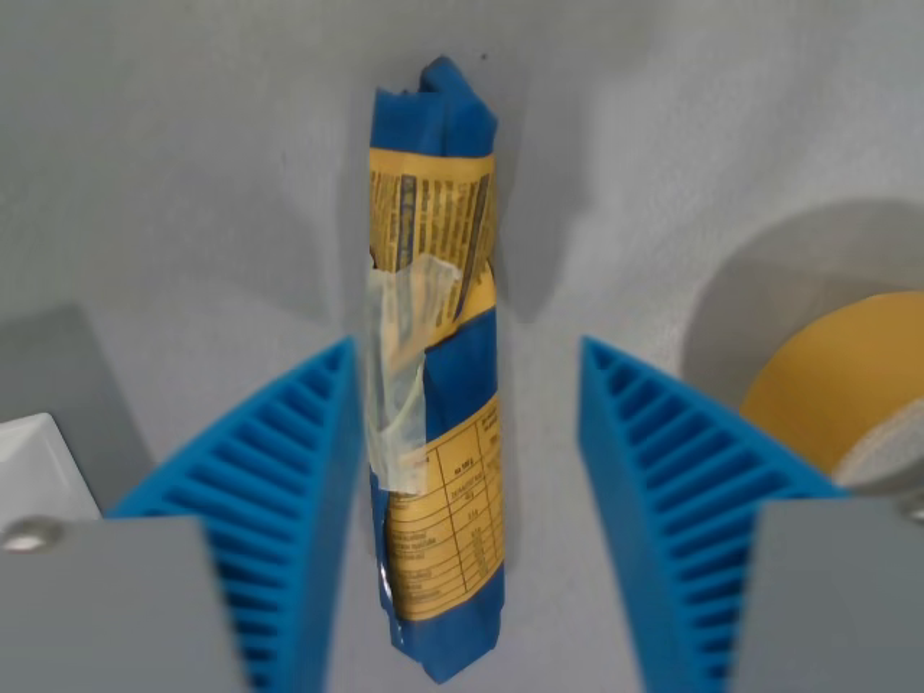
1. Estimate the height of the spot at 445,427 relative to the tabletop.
1.2 inches
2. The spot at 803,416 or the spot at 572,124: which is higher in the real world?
the spot at 803,416
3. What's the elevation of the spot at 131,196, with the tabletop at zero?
0.0 inches
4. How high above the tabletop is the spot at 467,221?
1.3 inches
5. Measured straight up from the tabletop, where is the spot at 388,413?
1.4 inches
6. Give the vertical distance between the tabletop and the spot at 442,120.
1.4 inches
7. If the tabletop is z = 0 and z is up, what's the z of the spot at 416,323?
1.3 inches
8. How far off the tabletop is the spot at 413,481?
1.4 inches
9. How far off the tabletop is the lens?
8.4 inches
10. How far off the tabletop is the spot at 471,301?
0.7 inches
